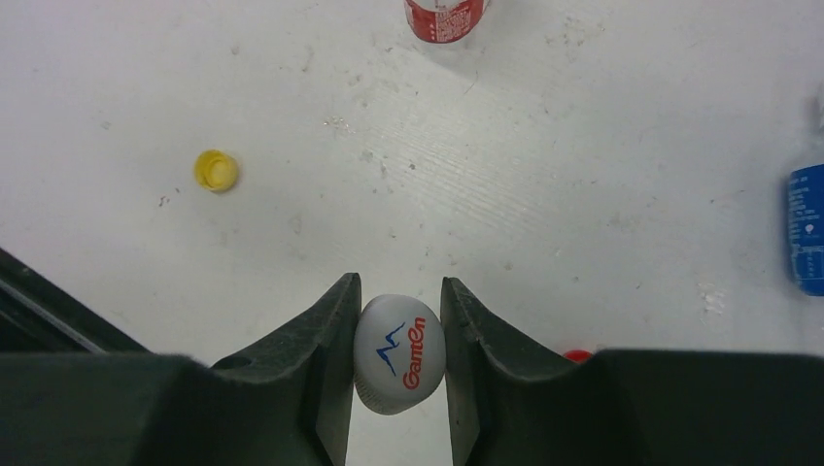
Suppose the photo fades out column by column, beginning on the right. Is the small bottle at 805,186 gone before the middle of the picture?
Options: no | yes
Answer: yes
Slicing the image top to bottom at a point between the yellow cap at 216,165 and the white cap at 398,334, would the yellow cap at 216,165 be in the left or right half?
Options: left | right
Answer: left
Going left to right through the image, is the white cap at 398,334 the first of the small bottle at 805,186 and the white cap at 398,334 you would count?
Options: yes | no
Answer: yes
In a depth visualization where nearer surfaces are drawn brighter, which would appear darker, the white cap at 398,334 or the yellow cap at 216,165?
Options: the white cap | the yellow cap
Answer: the yellow cap
